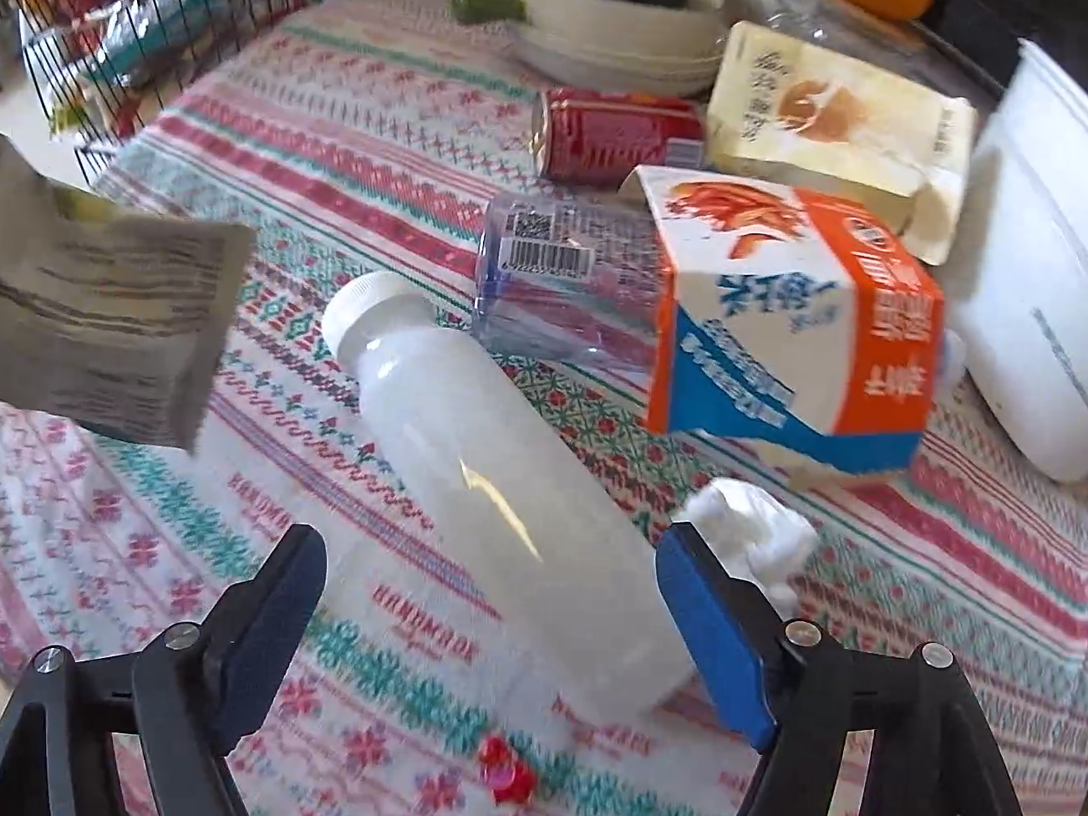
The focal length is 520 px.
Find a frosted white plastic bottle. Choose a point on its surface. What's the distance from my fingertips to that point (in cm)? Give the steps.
Where the fingertips would meet: at (497, 536), depth ≈ 12.9 cm
Frosted white plastic bottle: at (490, 476), depth ≈ 13.9 cm
Ahead = object depth - fingertip depth = 13.9 - 12.9 = 1.0 cm
Right of the fingertips ≈ -0.2 cm
Down from the fingertips ≈ -1.4 cm
Distance = sqrt(ahead^2 + right^2 + down^2) = sqrt(1.0^2 + (-0.2)^2 + (-1.4)^2) = 1.7 cm
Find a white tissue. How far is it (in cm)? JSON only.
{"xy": [749, 527], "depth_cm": 13.3}
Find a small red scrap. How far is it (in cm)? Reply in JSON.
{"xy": [505, 782], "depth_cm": 13.3}
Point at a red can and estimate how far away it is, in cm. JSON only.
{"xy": [616, 134], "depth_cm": 21.9}
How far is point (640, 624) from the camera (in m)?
0.117
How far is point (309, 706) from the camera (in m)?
0.141
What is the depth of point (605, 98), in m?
0.218
